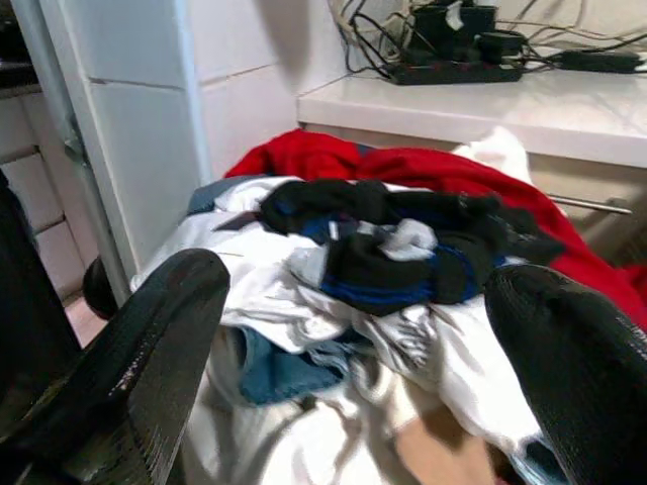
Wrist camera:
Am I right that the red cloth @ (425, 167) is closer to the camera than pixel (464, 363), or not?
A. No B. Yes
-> A
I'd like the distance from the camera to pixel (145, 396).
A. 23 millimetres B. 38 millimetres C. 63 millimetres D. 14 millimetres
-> C
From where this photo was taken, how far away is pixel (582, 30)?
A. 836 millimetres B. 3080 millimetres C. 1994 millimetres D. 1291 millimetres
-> A
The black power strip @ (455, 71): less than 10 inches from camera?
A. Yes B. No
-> B
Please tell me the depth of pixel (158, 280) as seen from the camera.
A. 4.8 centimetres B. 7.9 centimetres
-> B
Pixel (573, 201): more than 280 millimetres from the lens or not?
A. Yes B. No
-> A
